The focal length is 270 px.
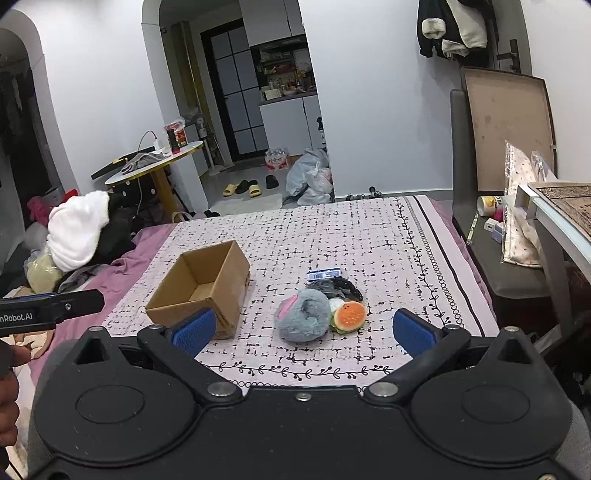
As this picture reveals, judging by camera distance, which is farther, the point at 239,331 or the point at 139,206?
the point at 139,206

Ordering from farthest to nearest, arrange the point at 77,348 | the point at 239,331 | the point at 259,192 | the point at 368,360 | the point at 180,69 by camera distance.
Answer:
the point at 180,69, the point at 259,192, the point at 239,331, the point at 368,360, the point at 77,348

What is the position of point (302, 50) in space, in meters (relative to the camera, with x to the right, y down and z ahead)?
(-0.007, -2.256, 2.638)

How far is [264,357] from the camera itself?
42.4 cm

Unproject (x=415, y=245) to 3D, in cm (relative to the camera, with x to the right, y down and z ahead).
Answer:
(26.6, 0.4, 61.8)

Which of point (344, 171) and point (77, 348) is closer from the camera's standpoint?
point (77, 348)

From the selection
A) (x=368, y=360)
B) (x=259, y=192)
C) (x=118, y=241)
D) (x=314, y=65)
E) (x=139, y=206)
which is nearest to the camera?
(x=368, y=360)

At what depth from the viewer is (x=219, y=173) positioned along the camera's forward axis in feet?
10.881

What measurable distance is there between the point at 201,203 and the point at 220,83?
193.8cm

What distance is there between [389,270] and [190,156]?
2.009 m

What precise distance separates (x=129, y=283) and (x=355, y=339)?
712 mm

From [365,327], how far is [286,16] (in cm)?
306.6

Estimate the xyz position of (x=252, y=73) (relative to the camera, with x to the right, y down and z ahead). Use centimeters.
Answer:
(-63.2, -212.3, 292.3)

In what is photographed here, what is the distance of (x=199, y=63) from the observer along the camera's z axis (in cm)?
284.2

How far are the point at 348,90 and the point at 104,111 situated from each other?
68.06 inches

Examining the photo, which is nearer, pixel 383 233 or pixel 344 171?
pixel 383 233

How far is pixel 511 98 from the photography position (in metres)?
0.615

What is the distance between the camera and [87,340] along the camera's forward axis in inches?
2.55

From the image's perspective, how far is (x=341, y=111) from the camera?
60.57 inches

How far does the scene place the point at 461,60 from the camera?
0.959 metres

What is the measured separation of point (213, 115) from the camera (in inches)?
126.89

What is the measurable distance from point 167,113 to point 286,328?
2006 millimetres

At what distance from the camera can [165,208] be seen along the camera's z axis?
4.414 feet
